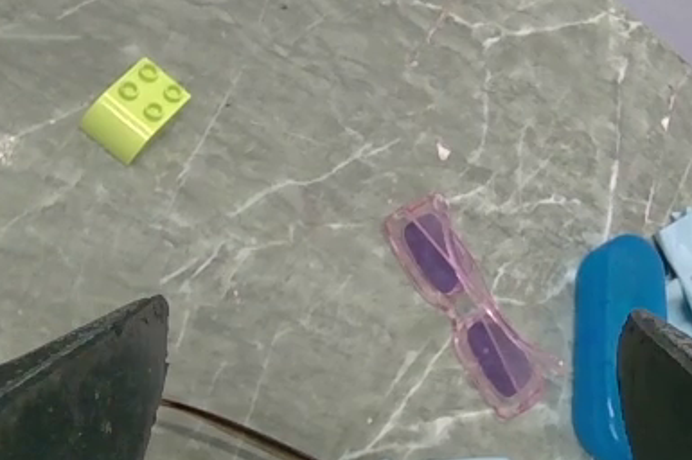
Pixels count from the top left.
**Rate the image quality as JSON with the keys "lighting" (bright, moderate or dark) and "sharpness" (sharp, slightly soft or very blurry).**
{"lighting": "moderate", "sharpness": "slightly soft"}

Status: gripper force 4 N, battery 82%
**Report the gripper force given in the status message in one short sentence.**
The gripper force is 4 N.

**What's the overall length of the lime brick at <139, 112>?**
0.052 metres.

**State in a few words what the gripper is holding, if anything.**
Nothing, its jaws are empty.

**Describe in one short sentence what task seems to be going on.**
The open gripper seems to be over a surface of scattered items, perhaps about to pick one up.

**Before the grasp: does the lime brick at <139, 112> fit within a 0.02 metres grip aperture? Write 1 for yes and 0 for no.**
0

